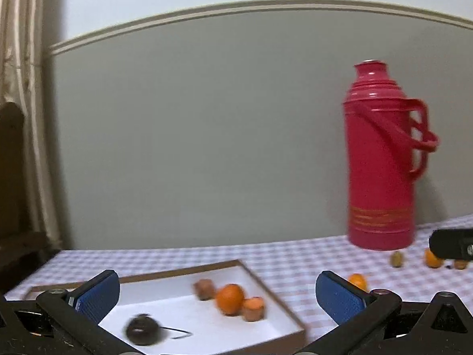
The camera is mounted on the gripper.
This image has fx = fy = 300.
### What gripper opening do I need for the small orange near (x=231, y=295)? I need it in cm. No need to be exact.
3 centimetres.

### What distance separates the small orange near (x=231, y=295) from the camera? I need it in cm. No need to be exact.
36 centimetres.

### I'd like the distance from the camera to the tall red thermos flask. I need it in cm. No need to be exact.
49 centimetres.

